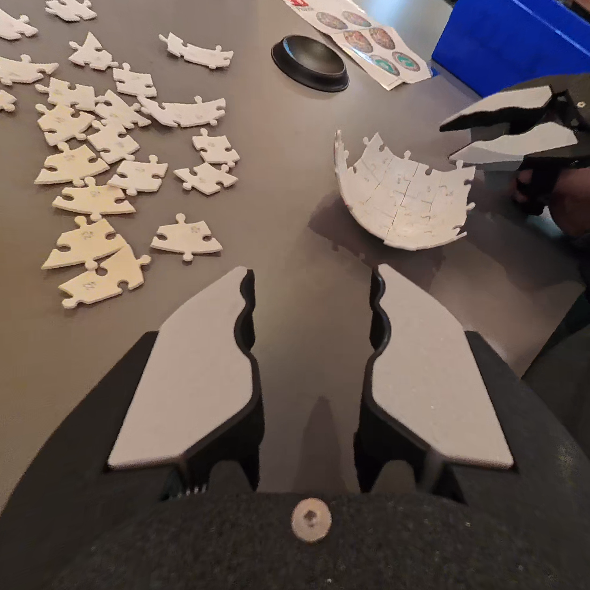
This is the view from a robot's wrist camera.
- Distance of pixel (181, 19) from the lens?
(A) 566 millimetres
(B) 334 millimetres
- (B)
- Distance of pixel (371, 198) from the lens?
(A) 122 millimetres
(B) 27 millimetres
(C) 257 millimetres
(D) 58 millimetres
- (C)
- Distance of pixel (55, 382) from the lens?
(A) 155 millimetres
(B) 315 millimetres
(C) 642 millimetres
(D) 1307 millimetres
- (A)
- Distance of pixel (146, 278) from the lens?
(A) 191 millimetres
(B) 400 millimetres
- (A)
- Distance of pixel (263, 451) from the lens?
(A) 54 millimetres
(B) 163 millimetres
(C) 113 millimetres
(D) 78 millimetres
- (B)
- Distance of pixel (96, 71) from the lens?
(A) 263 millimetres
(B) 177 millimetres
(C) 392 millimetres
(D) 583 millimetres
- (A)
